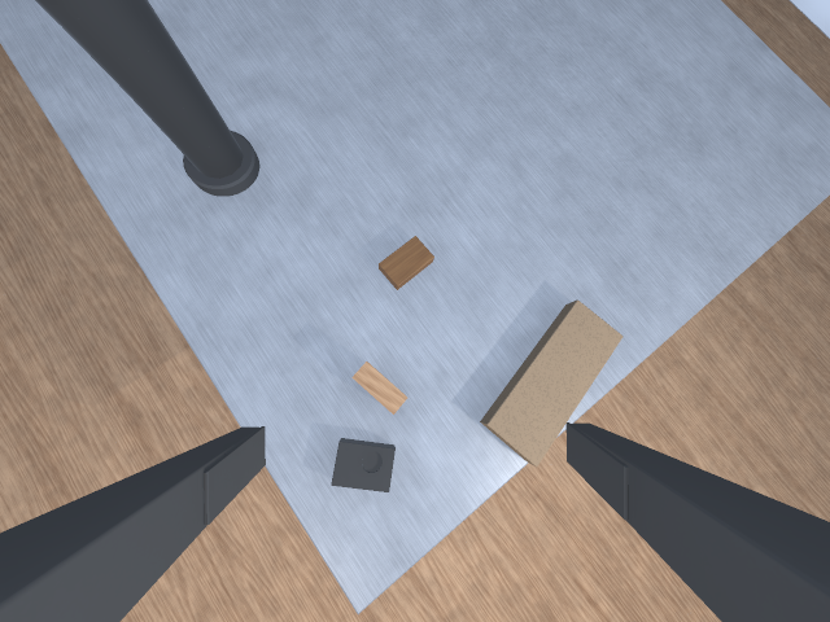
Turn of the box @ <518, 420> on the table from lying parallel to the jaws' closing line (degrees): 49°
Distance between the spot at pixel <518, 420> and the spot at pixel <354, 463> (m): 0.193 m
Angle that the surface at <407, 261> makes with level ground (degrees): 0°
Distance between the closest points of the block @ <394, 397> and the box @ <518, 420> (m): 0.098 m
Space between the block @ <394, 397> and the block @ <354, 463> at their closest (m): 0.038 m
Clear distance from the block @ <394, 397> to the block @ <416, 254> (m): 0.102 m
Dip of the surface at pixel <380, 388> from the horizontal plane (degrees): 0°
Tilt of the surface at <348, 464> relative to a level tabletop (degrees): 0°
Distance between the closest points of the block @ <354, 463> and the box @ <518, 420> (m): 0.108 m
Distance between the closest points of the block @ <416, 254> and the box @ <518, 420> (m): 0.177 m
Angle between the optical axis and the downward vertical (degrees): 13°
